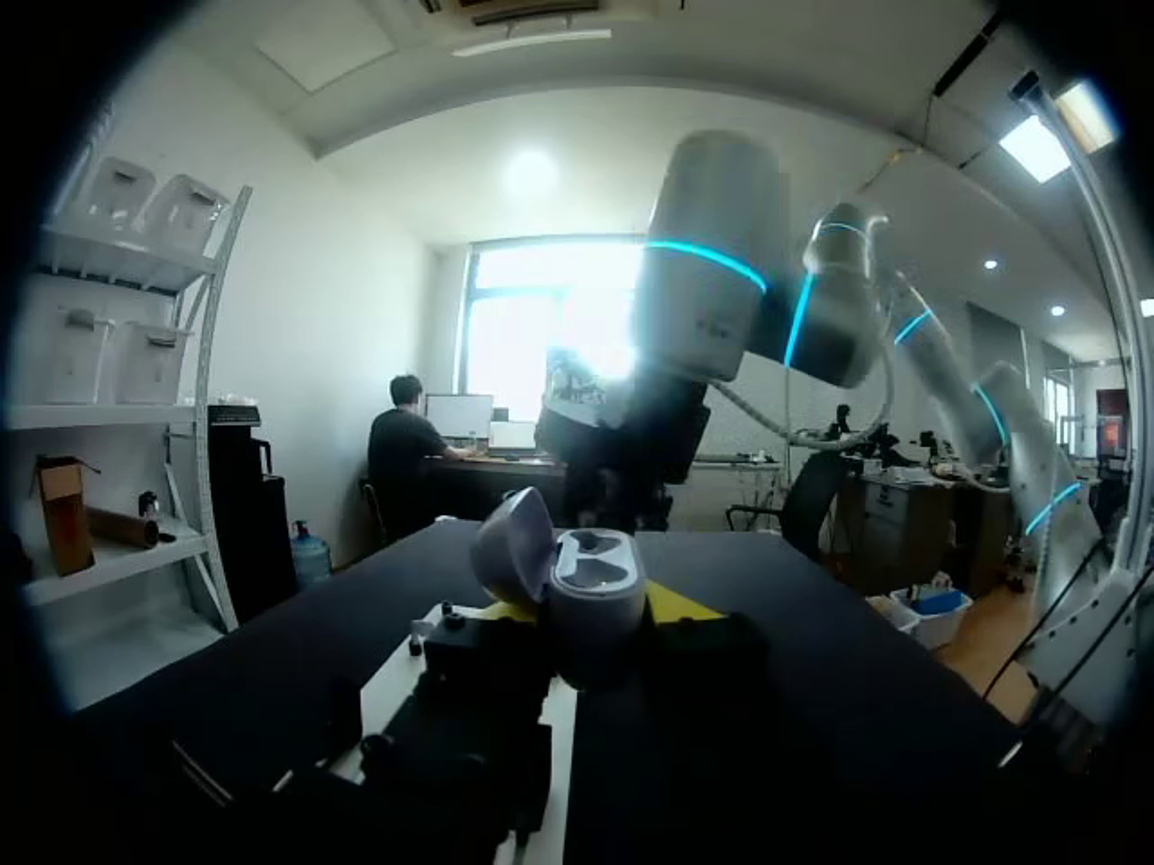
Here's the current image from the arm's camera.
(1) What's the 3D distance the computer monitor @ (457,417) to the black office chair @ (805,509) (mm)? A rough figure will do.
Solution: 2265
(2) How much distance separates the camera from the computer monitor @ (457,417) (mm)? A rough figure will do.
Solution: 2601
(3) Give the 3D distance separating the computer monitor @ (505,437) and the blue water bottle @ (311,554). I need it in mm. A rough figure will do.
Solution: 1492
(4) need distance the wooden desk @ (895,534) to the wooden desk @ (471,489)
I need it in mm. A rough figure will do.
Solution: 2291
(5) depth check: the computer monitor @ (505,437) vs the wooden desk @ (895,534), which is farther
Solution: computer monitor
